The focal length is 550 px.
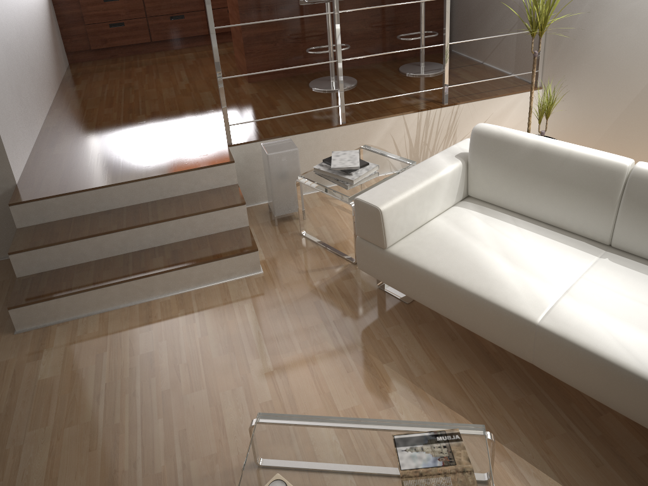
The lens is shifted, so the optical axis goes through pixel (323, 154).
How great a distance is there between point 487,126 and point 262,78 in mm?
2447

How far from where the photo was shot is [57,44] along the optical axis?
17.4 ft

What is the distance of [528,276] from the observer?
2142mm

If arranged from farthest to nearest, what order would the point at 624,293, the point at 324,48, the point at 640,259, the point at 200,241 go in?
1. the point at 324,48
2. the point at 200,241
3. the point at 640,259
4. the point at 624,293

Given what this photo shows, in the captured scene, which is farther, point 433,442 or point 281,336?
point 281,336

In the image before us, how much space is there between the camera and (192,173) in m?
3.17

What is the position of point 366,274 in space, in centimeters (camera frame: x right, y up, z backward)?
(22, -63, -288)

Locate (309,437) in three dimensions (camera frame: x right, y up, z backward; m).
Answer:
(-0.05, -0.89, -1.73)

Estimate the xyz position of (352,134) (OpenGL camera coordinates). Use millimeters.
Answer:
(191, 132, -3682)

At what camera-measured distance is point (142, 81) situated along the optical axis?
4931 millimetres

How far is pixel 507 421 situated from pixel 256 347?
1069mm

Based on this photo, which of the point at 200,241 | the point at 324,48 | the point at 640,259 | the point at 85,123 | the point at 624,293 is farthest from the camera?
the point at 324,48

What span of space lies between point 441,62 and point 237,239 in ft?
8.68

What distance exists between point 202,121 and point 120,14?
8.34ft

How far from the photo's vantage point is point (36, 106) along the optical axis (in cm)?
397

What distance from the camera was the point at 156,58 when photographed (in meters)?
5.72

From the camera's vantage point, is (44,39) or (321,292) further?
(44,39)

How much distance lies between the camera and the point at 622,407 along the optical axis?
1.78 metres

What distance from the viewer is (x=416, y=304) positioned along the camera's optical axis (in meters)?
2.65

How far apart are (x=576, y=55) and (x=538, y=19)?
0.75 m

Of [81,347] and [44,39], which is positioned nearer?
[81,347]

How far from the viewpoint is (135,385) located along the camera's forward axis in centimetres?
231

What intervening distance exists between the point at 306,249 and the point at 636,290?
65.6 inches
